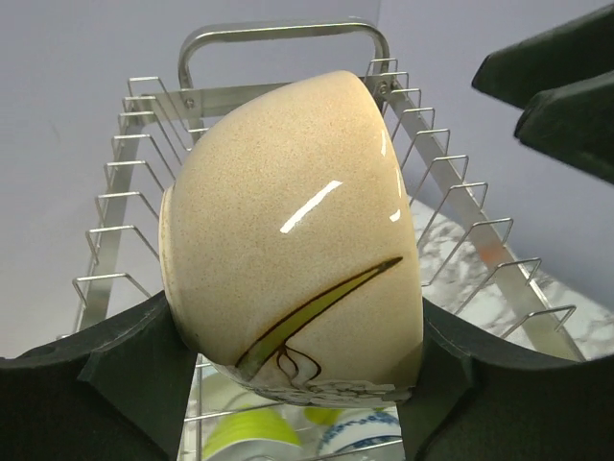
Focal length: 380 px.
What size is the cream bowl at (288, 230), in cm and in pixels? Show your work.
Actual size ≈ 8.9 cm
Edge pixels: (271, 91), (304, 405)
Size in pixels = √((304 - 271)² + (405 - 91)²) = 316 px
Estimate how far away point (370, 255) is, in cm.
8.3
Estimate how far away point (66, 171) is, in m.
0.41
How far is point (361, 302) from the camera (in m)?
0.09
